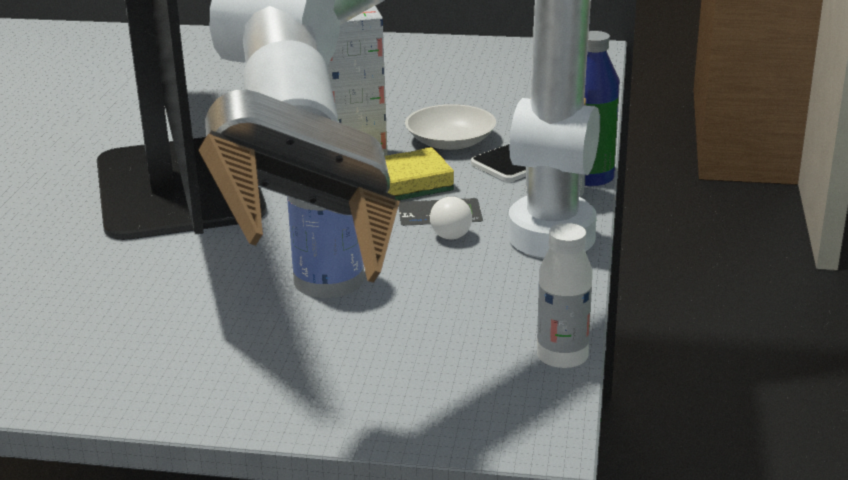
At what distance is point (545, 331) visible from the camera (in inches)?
42.09

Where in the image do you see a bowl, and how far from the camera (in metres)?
(450, 126), 1.523 metres

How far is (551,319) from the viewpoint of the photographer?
3.473ft

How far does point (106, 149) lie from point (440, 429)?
2.220 feet

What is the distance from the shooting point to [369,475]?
978 millimetres

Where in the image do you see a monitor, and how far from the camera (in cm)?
[125,169], 142.2 cm

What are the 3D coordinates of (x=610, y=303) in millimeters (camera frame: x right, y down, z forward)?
(294, 100, 1998)

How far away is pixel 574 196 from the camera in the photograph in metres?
1.235

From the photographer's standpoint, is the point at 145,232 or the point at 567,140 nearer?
the point at 567,140

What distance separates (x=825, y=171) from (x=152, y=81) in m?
1.517

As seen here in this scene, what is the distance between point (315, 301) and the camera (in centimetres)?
118.1

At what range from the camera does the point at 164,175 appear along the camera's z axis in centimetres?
136.1

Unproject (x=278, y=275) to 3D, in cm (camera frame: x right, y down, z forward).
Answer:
(-14.1, 3.4, 122.5)

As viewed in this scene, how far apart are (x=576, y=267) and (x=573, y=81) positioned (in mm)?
221

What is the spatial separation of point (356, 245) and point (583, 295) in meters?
0.238

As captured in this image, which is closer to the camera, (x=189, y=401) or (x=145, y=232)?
(x=189, y=401)

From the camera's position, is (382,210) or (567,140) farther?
(567,140)

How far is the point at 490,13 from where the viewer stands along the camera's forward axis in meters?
1.804

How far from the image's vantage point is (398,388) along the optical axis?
3.462 feet
